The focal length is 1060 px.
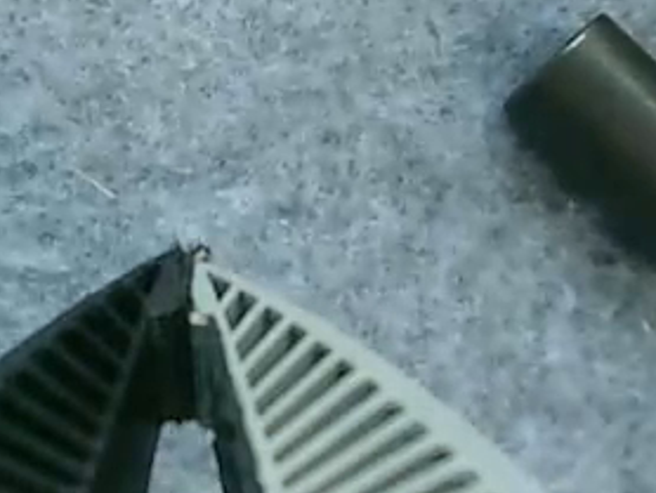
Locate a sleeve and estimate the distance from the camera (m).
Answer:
[647,154], 0.130 m

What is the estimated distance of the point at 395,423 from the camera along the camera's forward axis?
0.328 ft

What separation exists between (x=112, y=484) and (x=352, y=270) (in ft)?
0.169

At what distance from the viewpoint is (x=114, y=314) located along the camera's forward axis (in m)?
0.117

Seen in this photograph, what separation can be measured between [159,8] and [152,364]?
0.054m

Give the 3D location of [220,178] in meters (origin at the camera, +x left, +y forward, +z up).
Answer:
(0.015, 0.144, 0.009)

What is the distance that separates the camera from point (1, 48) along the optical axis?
14.5 centimetres

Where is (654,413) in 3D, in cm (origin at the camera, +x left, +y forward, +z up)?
(-4.1, 14.3, -2.1)

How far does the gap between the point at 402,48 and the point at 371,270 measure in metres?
0.031

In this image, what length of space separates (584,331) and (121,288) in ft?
0.200

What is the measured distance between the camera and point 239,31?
145mm

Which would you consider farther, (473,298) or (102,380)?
(473,298)

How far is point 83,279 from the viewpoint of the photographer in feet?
0.470

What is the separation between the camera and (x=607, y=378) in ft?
0.469

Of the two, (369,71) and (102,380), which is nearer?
(102,380)

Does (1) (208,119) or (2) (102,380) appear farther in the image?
(1) (208,119)

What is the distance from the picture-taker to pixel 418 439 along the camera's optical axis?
9.8 cm

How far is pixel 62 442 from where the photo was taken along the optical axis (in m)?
0.099
